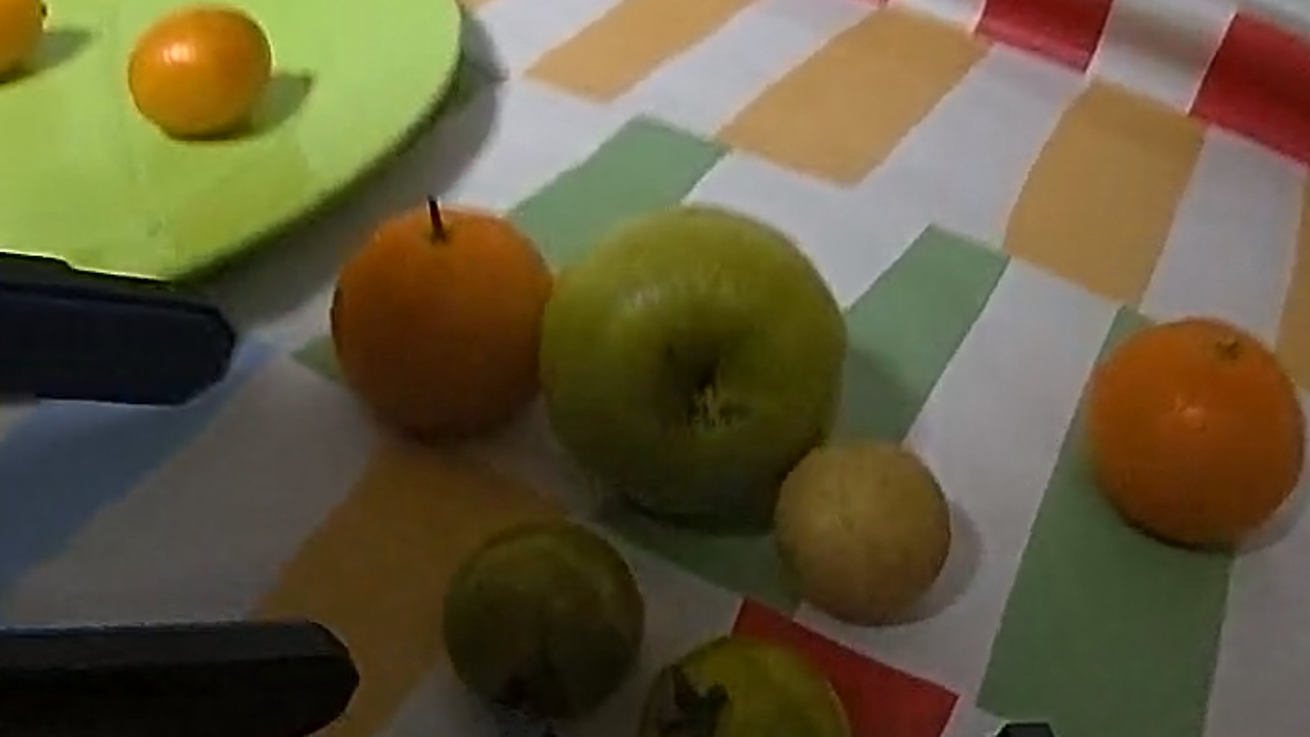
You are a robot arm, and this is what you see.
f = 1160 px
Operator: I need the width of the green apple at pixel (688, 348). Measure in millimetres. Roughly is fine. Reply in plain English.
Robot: Something like 46 millimeters.
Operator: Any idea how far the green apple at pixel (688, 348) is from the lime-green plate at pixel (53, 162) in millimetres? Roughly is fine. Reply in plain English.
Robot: Estimated: 183 millimeters.
